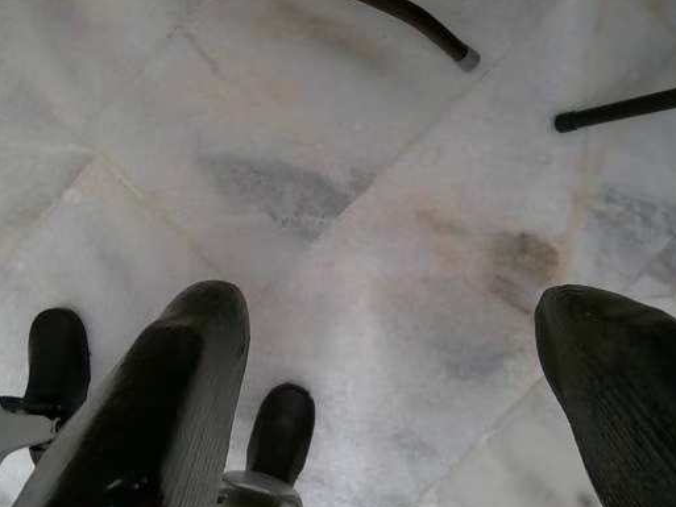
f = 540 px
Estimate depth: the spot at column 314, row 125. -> about 26.7 inches
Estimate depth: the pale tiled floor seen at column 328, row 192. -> about 26.4 inches
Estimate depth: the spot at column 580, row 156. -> about 27.1 inches
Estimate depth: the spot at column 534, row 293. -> about 26.4 inches
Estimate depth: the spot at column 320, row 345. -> about 25.7 inches
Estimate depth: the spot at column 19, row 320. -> about 25.4 inches
